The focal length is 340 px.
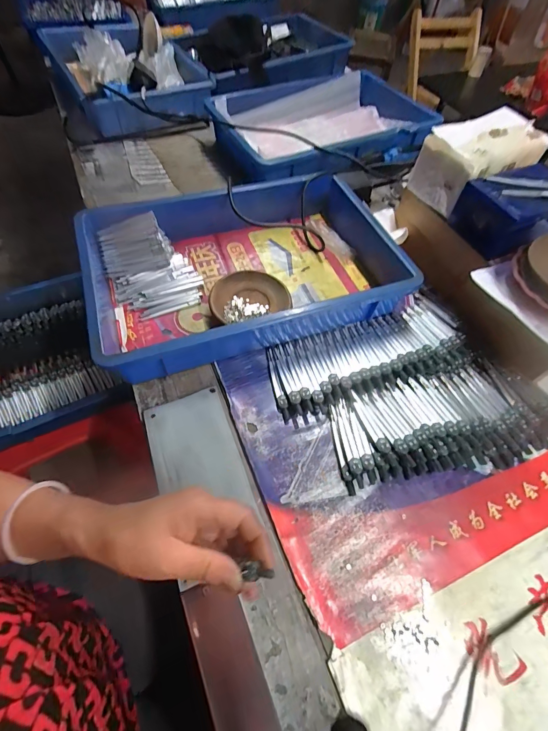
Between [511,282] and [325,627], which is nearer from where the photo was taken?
[325,627]

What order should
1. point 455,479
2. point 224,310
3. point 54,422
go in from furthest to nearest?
1. point 54,422
2. point 224,310
3. point 455,479

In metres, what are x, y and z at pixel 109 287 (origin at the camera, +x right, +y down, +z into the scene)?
(-0.244, -0.116, 0.506)

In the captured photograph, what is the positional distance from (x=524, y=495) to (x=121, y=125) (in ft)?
3.172

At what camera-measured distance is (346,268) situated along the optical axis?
569mm

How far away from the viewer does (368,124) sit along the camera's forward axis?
2.698 ft

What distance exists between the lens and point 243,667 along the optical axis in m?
0.307

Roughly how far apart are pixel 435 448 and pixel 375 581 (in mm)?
159

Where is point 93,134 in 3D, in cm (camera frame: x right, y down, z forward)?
(-38.1, -48.9, 72.2)

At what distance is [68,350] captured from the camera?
0.619 metres

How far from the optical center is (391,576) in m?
0.346

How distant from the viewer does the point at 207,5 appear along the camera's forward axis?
1059 mm

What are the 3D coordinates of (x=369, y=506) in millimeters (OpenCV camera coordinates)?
(106, 157, 381)

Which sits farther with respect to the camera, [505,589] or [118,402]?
[118,402]

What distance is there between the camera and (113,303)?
0.498m

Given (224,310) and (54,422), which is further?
(54,422)

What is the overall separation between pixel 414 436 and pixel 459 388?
4.39 inches

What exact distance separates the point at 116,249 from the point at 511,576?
640 mm

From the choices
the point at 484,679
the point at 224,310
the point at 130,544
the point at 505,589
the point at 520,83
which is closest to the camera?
the point at 130,544

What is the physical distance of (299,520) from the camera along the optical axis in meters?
0.369

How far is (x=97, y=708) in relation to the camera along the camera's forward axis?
0.840 ft

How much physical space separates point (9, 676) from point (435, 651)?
13.21 inches

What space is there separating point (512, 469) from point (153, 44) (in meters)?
1.118
